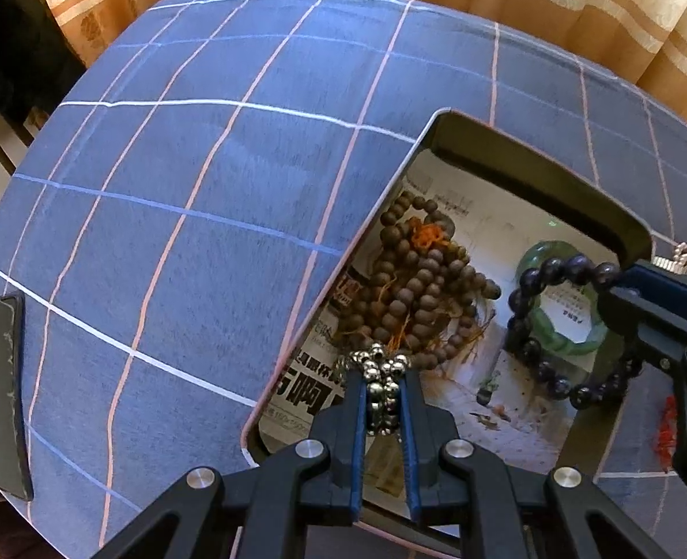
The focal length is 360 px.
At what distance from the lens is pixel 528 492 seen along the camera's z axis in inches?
2.40

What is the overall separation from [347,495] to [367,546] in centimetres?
11.7

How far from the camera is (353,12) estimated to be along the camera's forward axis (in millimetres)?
270

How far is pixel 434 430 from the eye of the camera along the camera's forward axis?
0.281ft

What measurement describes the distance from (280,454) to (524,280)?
0.14m

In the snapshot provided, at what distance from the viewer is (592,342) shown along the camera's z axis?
0.16 metres

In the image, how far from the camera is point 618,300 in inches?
3.92

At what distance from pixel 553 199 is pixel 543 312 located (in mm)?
71

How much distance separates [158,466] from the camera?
0.519 feet

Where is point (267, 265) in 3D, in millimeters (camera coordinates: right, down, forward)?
(-42, -8, 194)

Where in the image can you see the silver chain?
(380,372)

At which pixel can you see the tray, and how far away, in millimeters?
[543,179], 176 millimeters

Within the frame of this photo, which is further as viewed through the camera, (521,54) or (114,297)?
(521,54)

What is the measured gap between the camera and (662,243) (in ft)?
0.64

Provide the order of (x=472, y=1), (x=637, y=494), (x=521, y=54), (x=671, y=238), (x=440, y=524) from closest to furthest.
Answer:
(x=440, y=524)
(x=637, y=494)
(x=671, y=238)
(x=521, y=54)
(x=472, y=1)

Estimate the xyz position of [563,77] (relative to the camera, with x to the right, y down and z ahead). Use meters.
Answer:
(0.199, -0.192, 0.243)

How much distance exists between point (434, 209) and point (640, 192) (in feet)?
0.65

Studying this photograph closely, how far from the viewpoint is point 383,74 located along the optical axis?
24.1 cm
